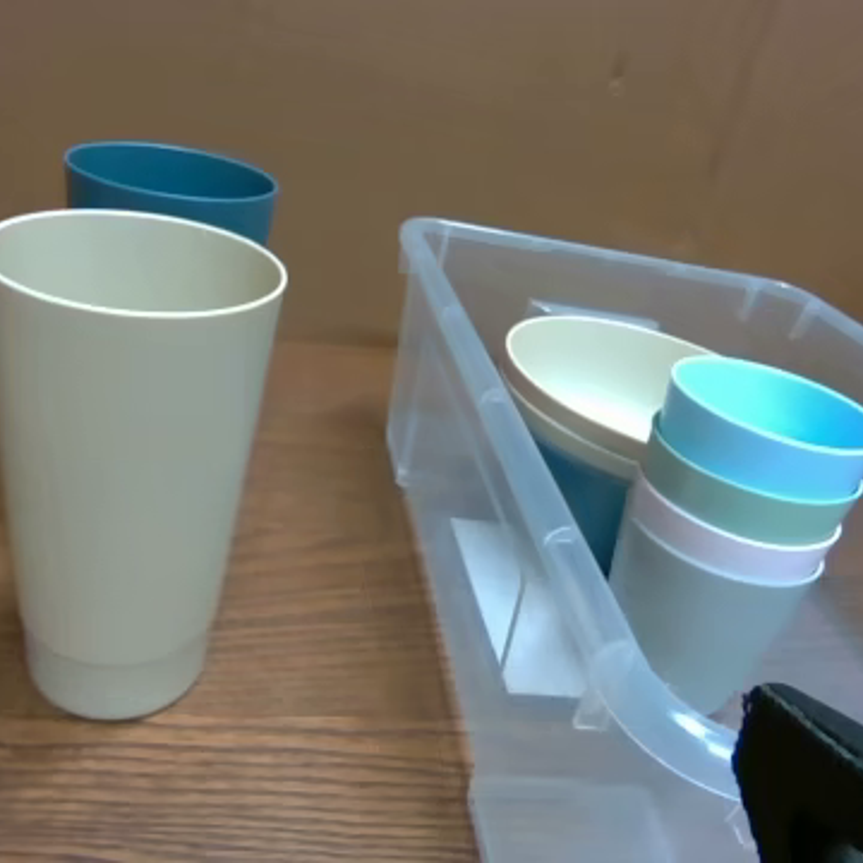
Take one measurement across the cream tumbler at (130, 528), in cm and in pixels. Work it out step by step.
True span ≈ 17.8 cm
Edge pixels: (130, 212), (130, 715)
Apparent span = 715 − 212 = 503 px
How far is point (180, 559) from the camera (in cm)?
25.2
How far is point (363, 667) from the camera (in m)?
0.333
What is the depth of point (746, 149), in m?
0.587
